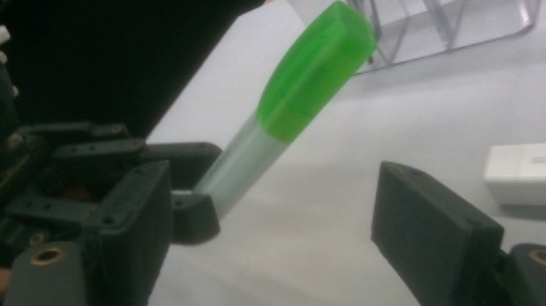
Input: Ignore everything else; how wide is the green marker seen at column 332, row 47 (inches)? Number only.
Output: 0.6
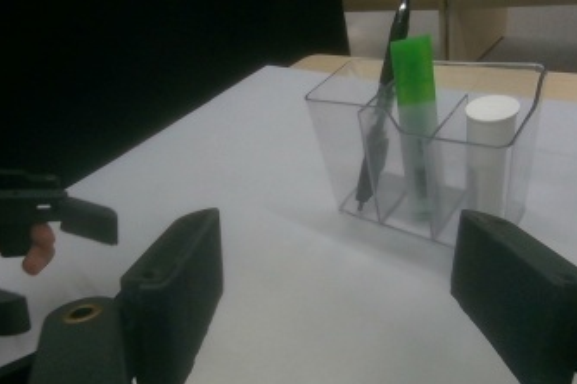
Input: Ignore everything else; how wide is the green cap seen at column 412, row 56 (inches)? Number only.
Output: 0.9
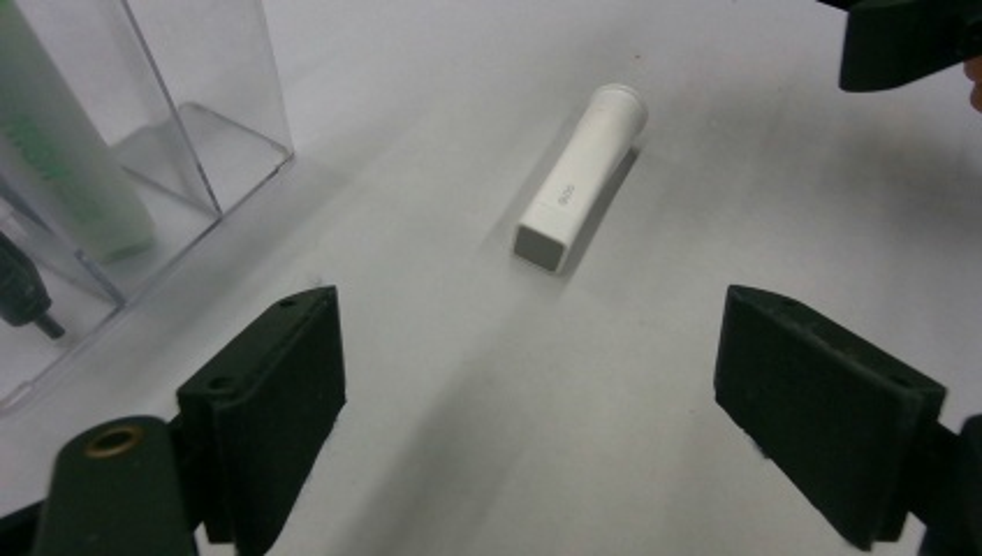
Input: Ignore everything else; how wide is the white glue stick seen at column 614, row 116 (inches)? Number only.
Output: 0.7
